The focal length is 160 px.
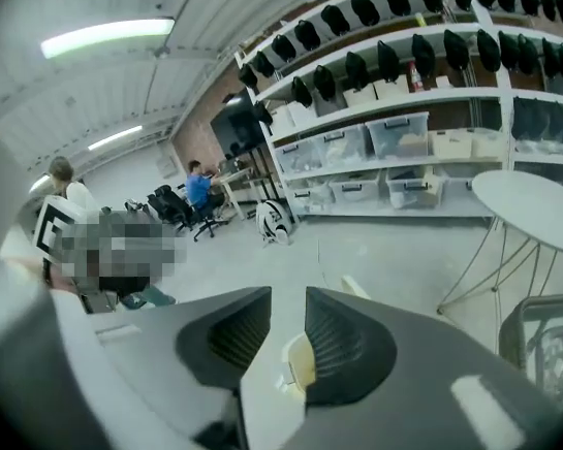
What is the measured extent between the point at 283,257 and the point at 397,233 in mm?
1057

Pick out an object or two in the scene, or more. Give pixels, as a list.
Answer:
- bin (301, 362)

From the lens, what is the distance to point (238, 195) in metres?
3.53

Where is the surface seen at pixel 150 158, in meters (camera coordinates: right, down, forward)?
(-4.318, -2.080, 3.988)

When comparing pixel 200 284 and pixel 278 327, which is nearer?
pixel 278 327

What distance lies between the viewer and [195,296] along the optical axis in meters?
1.41

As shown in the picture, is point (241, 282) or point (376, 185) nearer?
point (376, 185)

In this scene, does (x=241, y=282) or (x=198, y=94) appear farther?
(x=198, y=94)

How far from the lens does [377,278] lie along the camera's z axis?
3.046 ft

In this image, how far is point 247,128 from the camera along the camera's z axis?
1.79 metres

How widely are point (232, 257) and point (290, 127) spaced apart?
1.53 meters

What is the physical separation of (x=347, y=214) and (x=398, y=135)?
819 mm

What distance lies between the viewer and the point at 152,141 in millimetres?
3718

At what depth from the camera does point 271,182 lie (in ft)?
7.45

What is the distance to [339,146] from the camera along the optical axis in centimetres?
112.9

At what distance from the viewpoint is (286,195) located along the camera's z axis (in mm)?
1751

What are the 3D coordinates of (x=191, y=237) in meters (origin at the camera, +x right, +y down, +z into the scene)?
(-1.783, 0.275, 2.883)

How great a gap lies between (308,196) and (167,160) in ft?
18.07
